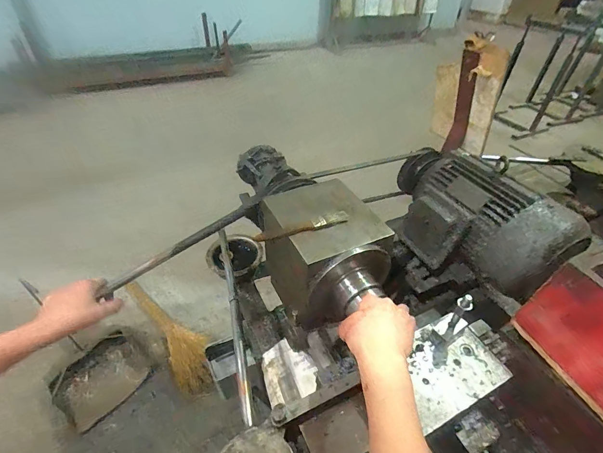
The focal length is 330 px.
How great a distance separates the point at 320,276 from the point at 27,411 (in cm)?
140.4

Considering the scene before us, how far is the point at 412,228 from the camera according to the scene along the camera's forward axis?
0.703 m

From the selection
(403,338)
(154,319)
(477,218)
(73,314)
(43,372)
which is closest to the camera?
(403,338)

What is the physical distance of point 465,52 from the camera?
0.796 meters

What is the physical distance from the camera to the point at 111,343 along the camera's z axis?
142.9 cm

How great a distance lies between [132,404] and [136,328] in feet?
1.052

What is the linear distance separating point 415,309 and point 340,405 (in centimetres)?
37.7

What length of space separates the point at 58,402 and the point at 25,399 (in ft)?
0.363

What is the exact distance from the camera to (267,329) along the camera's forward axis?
740 millimetres

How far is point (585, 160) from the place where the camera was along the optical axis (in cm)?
104.9

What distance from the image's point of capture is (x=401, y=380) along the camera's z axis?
0.336m

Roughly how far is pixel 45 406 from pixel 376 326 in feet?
4.800

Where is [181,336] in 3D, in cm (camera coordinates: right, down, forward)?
(-51.8, 47.5, 142.7)

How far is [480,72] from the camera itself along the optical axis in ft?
2.600

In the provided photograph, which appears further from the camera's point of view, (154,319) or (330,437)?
(154,319)

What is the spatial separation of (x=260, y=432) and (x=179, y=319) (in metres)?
1.293

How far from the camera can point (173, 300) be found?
1.618 meters

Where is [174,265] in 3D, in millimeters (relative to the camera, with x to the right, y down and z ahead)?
(-630, 192, 1636)

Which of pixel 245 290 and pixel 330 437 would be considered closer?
pixel 330 437

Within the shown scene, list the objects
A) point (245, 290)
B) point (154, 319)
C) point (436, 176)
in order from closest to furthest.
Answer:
point (436, 176)
point (245, 290)
point (154, 319)

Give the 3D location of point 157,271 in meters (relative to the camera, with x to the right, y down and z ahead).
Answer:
(-0.710, 0.220, 1.627)

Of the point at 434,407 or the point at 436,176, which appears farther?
the point at 436,176

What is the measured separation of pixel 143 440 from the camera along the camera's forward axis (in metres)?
1.209
